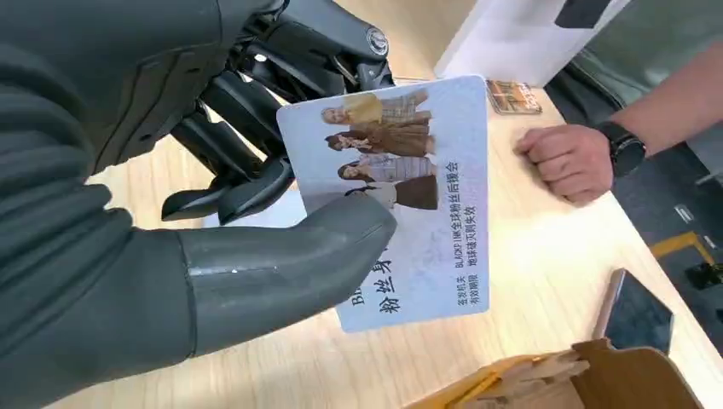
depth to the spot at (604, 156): 44.8 centimeters.
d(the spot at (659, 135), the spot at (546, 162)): 15.3 centimeters.
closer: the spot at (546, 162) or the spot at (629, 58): The spot at (546, 162).
